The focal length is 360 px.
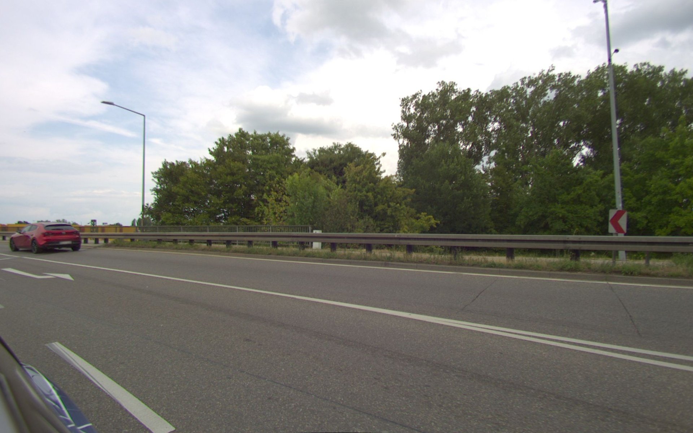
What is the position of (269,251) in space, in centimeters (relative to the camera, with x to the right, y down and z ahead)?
(-241, 118, 1210)

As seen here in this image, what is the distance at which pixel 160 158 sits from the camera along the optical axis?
1028 inches

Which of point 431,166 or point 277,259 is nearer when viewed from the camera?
point 277,259

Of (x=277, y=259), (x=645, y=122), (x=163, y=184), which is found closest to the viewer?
(x=277, y=259)

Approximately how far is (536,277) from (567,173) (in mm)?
39182

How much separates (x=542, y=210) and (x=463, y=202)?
887cm

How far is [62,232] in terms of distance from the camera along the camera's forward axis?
1595cm

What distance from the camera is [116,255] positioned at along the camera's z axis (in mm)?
12189

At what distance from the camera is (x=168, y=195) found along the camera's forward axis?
25491 mm

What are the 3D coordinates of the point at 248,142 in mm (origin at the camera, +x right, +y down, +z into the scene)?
(-7550, -5773, 29451)

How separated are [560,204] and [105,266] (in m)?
41.8

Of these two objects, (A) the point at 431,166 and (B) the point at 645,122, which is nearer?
(A) the point at 431,166

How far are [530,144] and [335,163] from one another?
45.7m

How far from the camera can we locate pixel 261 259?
10581mm

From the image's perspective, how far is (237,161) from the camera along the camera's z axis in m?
24.5

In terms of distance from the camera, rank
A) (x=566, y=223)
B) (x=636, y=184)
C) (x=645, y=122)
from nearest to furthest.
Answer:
1. (x=566, y=223)
2. (x=636, y=184)
3. (x=645, y=122)

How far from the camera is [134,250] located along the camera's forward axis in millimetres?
13489

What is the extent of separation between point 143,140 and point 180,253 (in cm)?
1539

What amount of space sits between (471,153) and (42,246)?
51.5 meters

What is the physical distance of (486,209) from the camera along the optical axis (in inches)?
1545

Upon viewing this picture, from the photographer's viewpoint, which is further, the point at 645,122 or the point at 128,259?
the point at 645,122

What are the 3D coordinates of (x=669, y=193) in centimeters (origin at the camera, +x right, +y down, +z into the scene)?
(3492, -220, 3829)

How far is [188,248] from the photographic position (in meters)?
14.6
